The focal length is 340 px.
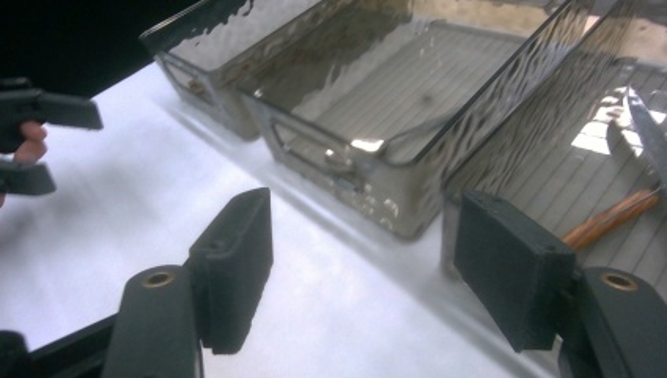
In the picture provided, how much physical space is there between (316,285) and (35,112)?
0.25 m

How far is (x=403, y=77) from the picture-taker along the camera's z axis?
33.4 cm

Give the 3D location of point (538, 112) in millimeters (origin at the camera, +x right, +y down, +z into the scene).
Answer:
(122, -45, 201)

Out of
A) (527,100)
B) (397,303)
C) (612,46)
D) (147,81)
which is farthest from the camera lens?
(147,81)

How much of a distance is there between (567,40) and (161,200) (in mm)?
352

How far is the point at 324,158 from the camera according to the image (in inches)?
10.38

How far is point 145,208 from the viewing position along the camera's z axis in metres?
0.30

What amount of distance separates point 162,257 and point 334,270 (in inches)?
5.32

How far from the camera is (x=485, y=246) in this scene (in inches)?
3.33

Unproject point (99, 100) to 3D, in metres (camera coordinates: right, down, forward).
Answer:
(-0.301, -0.115, 0.438)

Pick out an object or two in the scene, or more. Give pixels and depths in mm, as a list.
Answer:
- knives (612, 218): 191 mm

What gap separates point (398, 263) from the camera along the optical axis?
218mm

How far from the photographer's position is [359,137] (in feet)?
0.96

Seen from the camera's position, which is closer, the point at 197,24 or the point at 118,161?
the point at 118,161

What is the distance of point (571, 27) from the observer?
0.824 ft

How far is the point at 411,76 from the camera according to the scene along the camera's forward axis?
0.33 m

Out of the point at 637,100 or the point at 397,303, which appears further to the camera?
the point at 637,100

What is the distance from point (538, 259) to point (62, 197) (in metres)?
0.40
